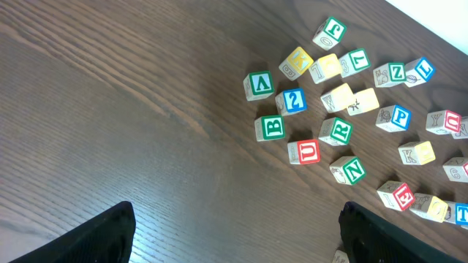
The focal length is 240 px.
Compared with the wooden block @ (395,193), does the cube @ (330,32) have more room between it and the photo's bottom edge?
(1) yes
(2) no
1
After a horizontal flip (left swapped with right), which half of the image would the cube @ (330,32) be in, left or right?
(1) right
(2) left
2
